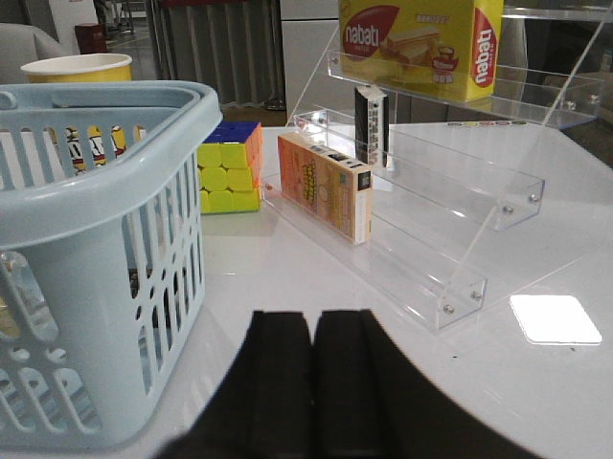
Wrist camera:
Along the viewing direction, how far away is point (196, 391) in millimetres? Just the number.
334

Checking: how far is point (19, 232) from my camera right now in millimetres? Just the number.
181

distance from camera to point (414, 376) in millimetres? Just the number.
87

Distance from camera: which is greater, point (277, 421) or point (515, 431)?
point (515, 431)

